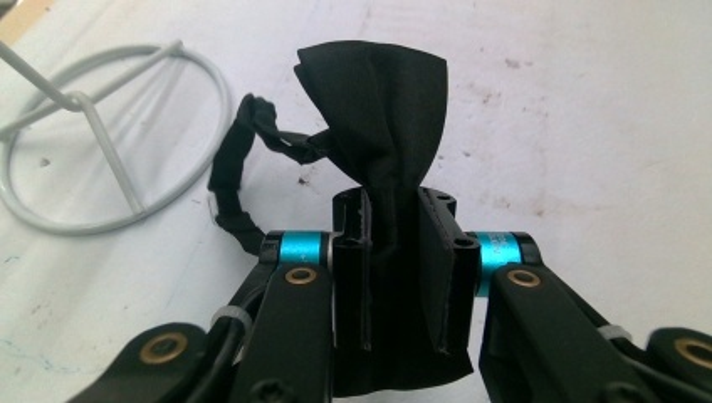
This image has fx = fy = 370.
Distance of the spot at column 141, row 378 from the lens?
Approximately 4.9 cm.
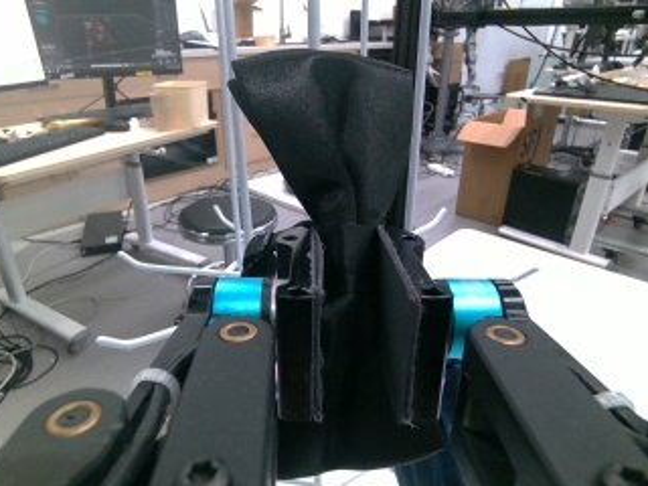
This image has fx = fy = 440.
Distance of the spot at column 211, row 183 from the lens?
Approximately 288.3 cm.
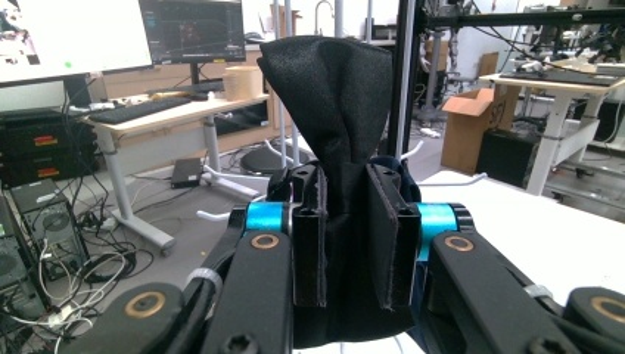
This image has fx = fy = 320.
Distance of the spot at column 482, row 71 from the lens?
Approximately 475.9 cm.
